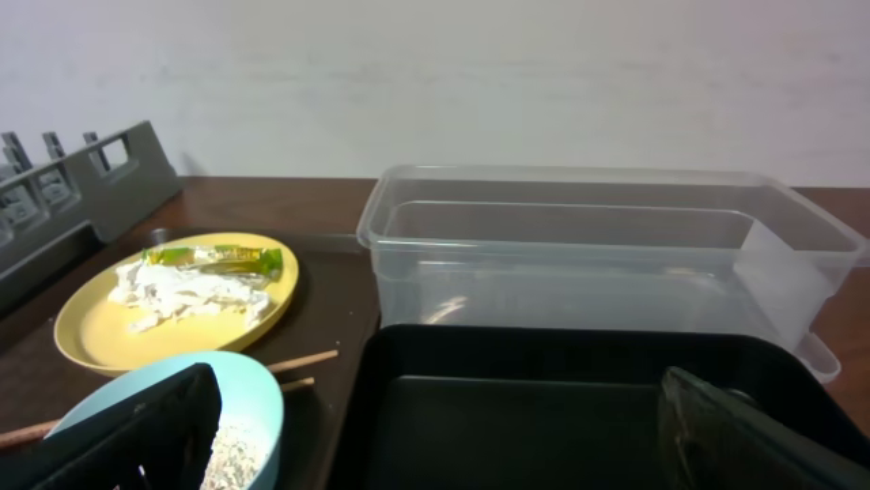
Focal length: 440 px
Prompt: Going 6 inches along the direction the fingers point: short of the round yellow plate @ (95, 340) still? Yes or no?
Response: Yes

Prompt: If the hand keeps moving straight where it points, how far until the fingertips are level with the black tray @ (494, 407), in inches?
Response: 5.8

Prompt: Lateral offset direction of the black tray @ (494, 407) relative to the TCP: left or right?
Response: right

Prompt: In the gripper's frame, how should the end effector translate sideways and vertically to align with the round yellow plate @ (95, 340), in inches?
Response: left by 10.4 / down by 5.6

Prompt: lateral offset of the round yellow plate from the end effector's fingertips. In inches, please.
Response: left by 10.4

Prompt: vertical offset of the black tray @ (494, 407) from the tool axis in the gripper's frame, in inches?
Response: down by 5.8

